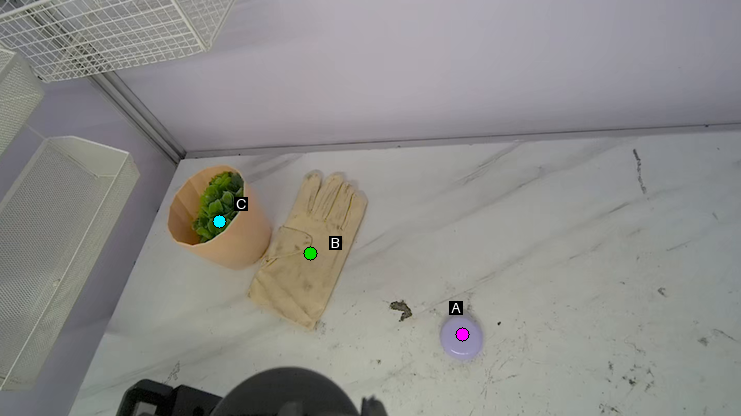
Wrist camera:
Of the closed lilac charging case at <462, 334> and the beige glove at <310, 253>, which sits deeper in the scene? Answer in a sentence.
The beige glove is the farther one.
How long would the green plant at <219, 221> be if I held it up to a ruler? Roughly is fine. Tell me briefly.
Roughly 0.11 m.
